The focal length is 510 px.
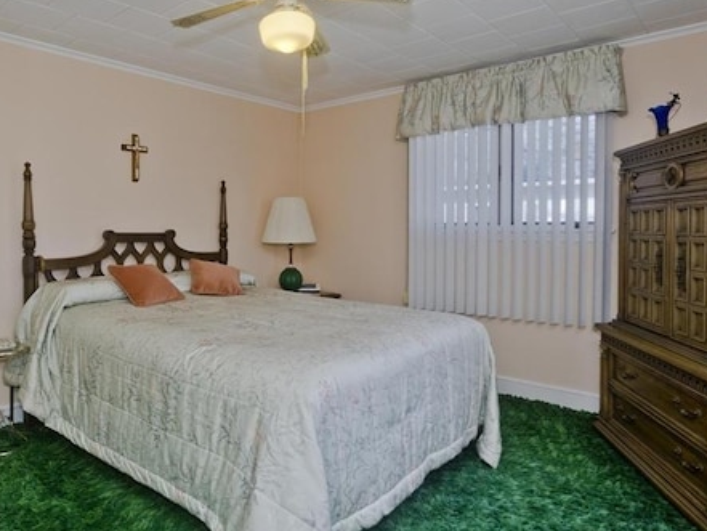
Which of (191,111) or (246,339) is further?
(191,111)

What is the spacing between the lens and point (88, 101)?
345cm

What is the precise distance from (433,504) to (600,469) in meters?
1.02

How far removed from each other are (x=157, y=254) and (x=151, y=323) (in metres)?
1.50

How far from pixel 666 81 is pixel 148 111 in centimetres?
361

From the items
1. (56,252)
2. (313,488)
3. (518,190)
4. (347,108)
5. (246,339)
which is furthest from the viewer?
(347,108)

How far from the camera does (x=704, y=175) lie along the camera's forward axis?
8.28ft

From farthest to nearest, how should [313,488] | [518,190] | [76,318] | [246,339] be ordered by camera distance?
[518,190]
[76,318]
[246,339]
[313,488]

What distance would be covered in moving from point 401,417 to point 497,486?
76 centimetres

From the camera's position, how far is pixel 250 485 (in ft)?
5.86

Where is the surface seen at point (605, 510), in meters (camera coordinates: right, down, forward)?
(1.11, 1.10, 2.49)

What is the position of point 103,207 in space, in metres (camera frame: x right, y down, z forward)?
(-1.86, -0.43, 3.58)

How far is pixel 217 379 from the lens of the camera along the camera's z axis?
1.99 meters

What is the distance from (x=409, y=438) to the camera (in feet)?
7.67

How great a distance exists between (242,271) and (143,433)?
91.9 inches

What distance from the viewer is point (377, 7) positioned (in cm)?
279

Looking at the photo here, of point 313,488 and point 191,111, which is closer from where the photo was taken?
point 313,488

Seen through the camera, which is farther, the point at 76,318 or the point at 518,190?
the point at 518,190

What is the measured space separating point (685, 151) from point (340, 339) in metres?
1.89

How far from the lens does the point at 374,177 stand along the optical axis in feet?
15.6

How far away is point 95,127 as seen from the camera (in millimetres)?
3496

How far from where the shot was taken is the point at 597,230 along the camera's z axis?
370 cm

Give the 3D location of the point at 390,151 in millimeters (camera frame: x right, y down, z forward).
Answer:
(316, -1031, 4647)
